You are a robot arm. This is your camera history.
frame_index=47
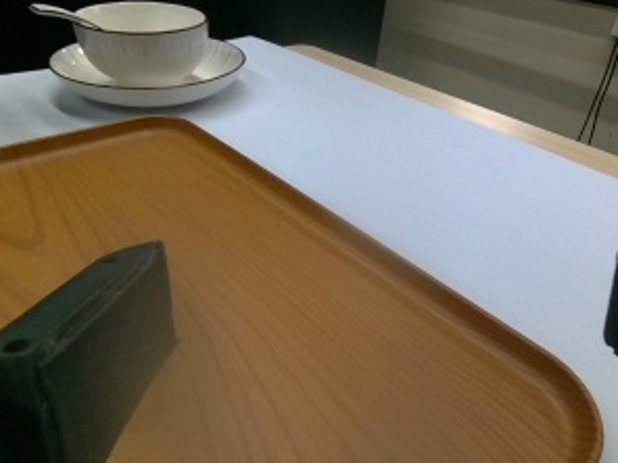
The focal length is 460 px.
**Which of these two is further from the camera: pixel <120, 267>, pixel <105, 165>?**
Pixel <105, 165>.

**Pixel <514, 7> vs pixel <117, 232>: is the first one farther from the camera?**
Yes.

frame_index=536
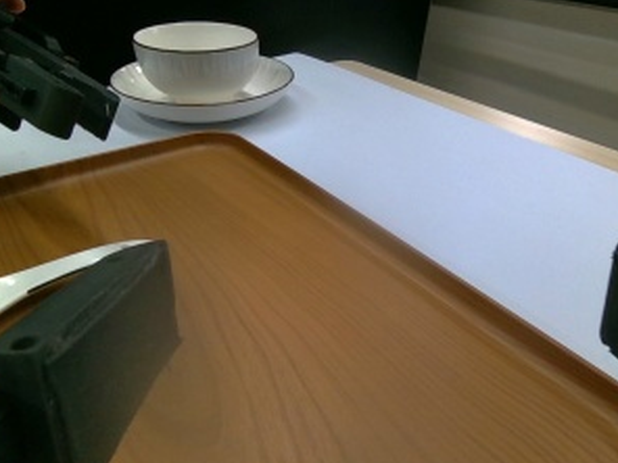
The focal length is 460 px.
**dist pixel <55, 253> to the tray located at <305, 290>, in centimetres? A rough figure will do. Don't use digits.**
Fifteen centimetres.

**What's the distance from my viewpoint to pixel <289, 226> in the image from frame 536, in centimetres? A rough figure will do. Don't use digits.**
Twenty-nine centimetres.

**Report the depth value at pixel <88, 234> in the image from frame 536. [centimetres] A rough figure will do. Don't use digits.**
Twenty-nine centimetres.

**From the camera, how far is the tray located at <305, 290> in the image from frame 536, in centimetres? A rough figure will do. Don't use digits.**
Twenty-four centimetres.

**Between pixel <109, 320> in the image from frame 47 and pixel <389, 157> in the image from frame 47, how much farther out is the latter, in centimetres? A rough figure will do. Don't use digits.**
Thirty centimetres.

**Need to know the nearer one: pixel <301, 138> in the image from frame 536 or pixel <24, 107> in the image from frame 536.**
Pixel <24, 107> in the image from frame 536.

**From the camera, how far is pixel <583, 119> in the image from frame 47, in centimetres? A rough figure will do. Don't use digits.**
One hundred twenty-five centimetres.

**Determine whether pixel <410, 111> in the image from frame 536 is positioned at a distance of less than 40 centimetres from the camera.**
No.

